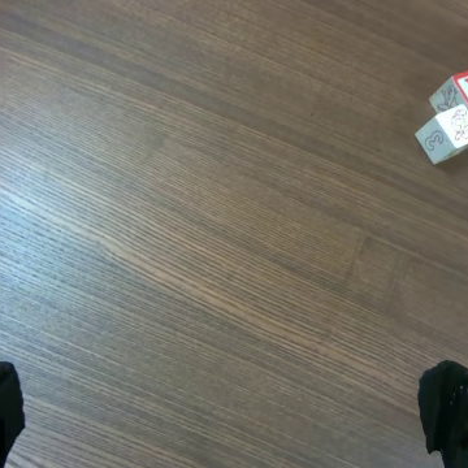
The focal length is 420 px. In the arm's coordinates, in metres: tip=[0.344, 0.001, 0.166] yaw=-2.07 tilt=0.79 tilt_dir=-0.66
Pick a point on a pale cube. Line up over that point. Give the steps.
Pale cube: pixel (451, 131)
Spot straight below the gripper: (182, 378)
Offset right in the picture ~ 0.192 m
Offset up in the picture ~ 0.174 m
Picture right, in the arm's axes = (cos(yaw), sin(yaw)) = (cos(-2.07), sin(-2.07)) = (-0.479, -0.878)
Picture up, in the arm's axes = (-sin(yaw), cos(yaw)) = (0.878, -0.479)
Move = offset right * picture right + offset up * picture up = 0.192 * (-0.479, -0.878) + 0.174 * (0.878, -0.479) = (0.061, -0.252) m
Goal = tip + move = (0.344, 0.001) + (0.061, -0.252) = (0.405, -0.251) m
Distance to move = sqrt(0.061**2 + (-0.252)**2) = 0.259 m
Lined up before the move (within 0.02 m)? 0.259 >= 0.02, so no
